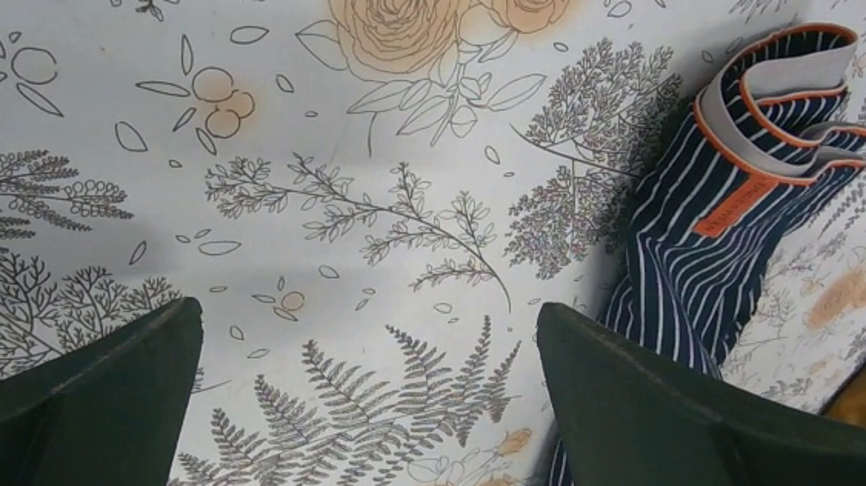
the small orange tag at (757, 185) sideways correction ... Right: 12.8 cm
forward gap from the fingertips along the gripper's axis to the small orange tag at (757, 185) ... 6.0 cm
